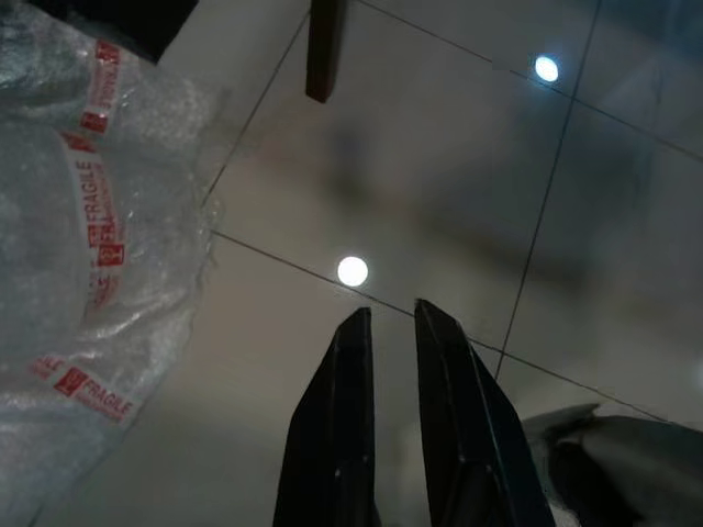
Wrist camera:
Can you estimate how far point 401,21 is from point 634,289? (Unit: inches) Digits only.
27.3
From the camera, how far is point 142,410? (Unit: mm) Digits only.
643
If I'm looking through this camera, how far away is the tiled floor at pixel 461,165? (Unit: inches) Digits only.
33.9
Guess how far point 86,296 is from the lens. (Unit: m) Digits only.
0.522
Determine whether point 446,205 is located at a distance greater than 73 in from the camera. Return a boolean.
false
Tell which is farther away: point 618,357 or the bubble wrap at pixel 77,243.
point 618,357
